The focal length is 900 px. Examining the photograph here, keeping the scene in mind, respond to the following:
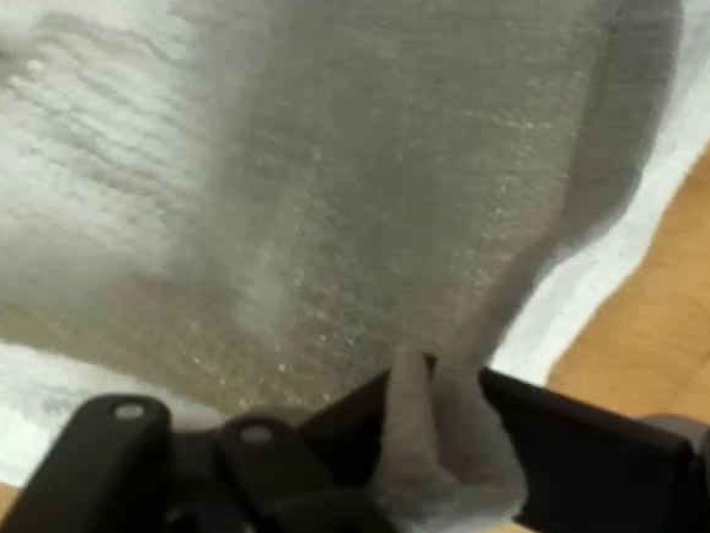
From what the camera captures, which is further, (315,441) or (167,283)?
(167,283)

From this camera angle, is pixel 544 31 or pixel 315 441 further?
pixel 544 31

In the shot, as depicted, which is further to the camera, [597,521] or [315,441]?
[315,441]

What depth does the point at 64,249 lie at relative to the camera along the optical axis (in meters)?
0.234

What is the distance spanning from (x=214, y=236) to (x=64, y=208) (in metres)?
0.040

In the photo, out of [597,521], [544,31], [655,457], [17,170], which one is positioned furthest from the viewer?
[17,170]

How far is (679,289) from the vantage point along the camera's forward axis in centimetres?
30.8

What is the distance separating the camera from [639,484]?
108 millimetres

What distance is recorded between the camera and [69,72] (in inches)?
8.38

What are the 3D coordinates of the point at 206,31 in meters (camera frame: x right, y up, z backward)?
(-0.035, 0.055, -0.208)

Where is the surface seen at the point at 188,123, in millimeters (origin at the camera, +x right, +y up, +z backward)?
(-41, 35, -218)

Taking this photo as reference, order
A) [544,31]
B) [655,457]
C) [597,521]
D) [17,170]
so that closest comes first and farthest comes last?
1. [597,521]
2. [655,457]
3. [544,31]
4. [17,170]

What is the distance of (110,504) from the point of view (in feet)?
0.335

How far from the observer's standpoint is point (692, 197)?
0.922 ft

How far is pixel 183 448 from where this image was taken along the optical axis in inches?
4.66

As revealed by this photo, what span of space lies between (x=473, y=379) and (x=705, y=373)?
22.1 cm

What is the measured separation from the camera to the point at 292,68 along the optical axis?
211mm

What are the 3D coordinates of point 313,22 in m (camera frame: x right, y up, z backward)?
(-0.010, 0.056, -0.207)

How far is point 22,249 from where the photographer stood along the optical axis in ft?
0.772

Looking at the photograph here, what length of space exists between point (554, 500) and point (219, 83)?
13.4 centimetres

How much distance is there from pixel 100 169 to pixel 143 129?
0.051 feet

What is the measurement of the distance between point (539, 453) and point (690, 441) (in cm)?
2.0
